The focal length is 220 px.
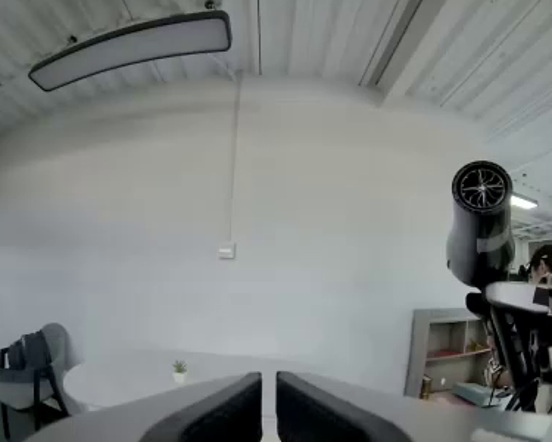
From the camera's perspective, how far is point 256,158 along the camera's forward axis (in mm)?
1332

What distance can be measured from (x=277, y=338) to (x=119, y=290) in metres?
0.96

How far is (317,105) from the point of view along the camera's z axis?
4.791 ft

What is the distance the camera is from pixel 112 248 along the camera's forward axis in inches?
45.78

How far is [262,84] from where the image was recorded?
58.75 inches

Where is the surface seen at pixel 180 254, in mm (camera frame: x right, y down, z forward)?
(-534, 172, 1168)

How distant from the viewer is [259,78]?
1.51 m

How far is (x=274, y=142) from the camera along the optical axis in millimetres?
1366

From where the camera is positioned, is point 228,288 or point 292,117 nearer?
point 228,288

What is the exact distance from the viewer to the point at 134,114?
1.41 metres

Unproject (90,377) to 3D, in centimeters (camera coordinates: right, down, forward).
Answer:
(-77.6, 60.3, 59.8)

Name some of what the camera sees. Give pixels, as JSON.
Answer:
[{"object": "hair dryer", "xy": [483, 224]}]

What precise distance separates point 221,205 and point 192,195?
7.48 inches

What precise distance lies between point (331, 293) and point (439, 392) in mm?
1033

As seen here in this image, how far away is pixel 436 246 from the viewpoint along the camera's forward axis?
1.24 m

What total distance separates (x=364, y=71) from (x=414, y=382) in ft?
6.72

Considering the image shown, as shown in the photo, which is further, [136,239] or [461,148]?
[461,148]
